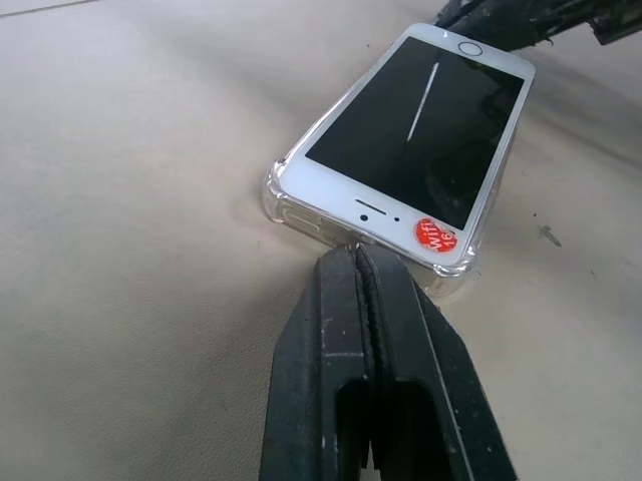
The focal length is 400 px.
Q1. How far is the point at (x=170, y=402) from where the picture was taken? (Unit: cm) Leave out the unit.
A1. 7.9

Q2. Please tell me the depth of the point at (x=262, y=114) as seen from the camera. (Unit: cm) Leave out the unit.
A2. 13.2

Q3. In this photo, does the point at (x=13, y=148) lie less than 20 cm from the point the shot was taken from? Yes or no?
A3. yes

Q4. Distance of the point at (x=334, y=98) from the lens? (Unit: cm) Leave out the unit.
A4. 14.3

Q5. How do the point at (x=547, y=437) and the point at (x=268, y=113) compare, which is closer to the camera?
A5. point at (x=547, y=437)

